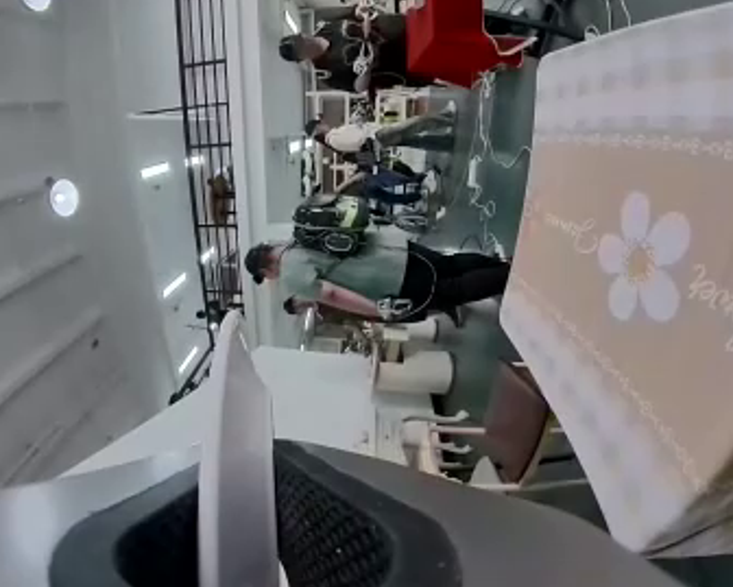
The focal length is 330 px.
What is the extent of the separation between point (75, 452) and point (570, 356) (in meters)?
7.882

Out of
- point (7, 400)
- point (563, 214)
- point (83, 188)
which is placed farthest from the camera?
point (83, 188)

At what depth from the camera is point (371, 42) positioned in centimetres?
182.4

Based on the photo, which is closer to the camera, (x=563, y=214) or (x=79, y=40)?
(x=563, y=214)

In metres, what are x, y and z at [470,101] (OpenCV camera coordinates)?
(0.998, -1.673, 2.783)

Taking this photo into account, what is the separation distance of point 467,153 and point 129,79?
5370 mm

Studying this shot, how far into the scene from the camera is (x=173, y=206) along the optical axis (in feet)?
21.659

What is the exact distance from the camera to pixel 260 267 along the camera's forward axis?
185.7 cm

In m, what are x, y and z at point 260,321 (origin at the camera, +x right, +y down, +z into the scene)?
(-1.839, 0.515, 5.608)

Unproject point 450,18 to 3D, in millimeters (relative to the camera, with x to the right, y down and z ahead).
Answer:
(385, -1025, 1078)

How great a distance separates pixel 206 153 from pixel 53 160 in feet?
9.329

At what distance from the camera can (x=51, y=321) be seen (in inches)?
164.19

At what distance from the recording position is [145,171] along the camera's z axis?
540.7cm

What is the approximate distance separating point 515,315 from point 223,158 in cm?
519.8

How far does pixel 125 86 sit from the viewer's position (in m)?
3.968

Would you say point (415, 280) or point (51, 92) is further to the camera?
point (51, 92)

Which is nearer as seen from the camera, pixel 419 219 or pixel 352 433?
pixel 352 433

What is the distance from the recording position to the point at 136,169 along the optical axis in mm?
4863

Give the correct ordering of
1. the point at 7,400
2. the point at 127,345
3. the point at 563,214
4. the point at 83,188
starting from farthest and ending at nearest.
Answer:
the point at 127,345 → the point at 83,188 → the point at 7,400 → the point at 563,214

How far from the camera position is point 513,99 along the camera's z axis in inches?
78.59

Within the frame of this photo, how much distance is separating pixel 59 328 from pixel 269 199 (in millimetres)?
4672

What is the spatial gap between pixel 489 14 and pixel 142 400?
29.868ft

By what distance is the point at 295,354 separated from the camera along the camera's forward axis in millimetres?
3765
